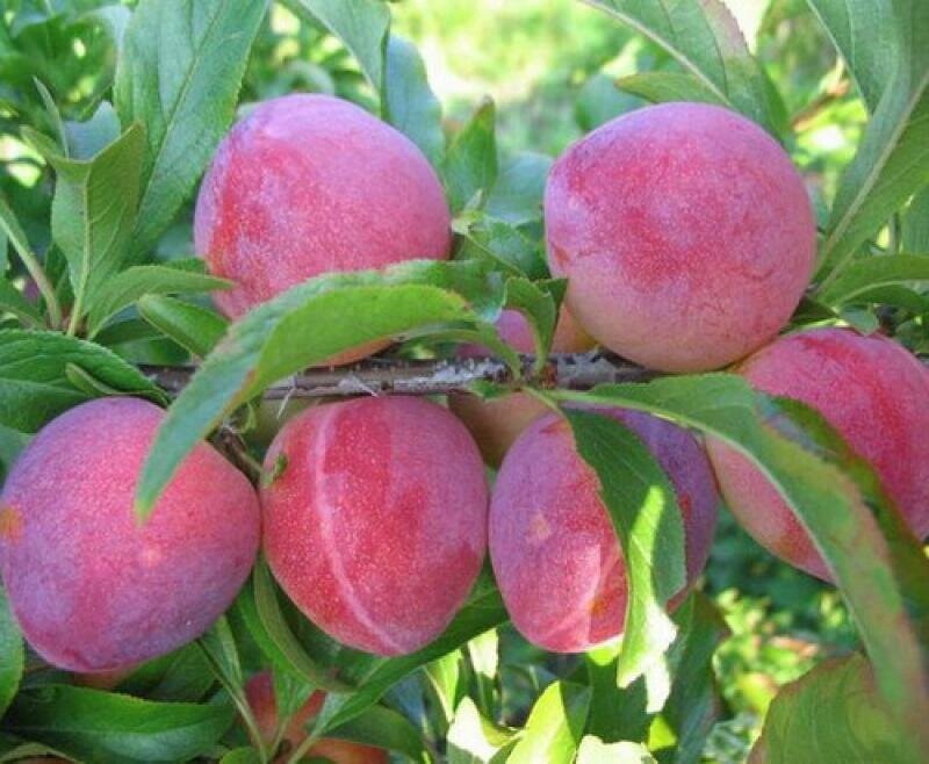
I'd like the distance from the camera to the green leaf at (321, 334).
I'd say 0.278 m.

I'd like the distance from the camera to the tree branch at (427, 375).
I'd say 0.347 m.

I'd like the distance from the camera to the plum at (679, 236).
I'd say 0.321 m.

I'd like the distance from the camera to pixel (473, 149).
I'd say 0.423 m.

I'd like the distance from the camera to pixel (275, 494).
I'd say 0.343 m.

I'd like the distance from the camera to pixel (252, 496).
I'd say 0.346 m.

